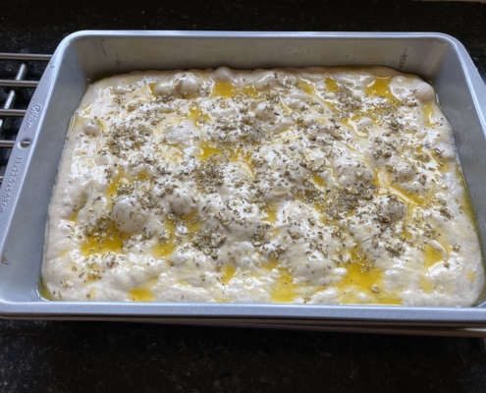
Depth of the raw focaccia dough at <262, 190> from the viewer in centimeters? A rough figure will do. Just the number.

47

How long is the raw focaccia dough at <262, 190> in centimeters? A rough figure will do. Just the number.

31

